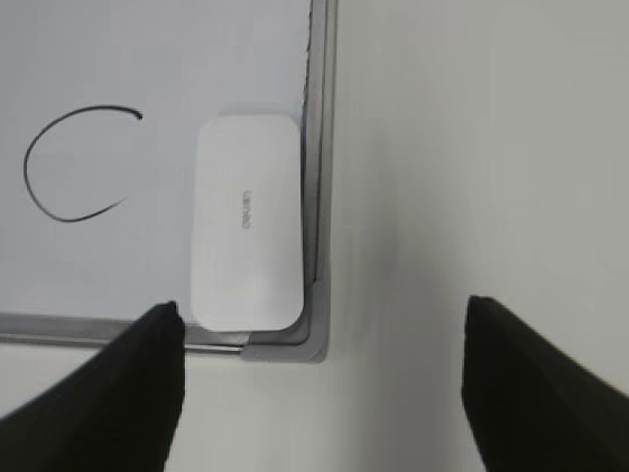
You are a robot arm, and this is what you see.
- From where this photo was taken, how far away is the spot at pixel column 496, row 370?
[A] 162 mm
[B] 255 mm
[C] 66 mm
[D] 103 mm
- D
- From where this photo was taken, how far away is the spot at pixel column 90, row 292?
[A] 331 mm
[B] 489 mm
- A
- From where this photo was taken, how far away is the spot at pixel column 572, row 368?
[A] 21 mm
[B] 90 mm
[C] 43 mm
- B
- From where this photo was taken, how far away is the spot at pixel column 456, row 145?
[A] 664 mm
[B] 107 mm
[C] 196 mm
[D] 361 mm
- D
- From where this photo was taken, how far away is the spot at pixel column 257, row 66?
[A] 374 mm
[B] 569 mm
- A
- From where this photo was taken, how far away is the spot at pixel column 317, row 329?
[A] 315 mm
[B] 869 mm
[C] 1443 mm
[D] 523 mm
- A
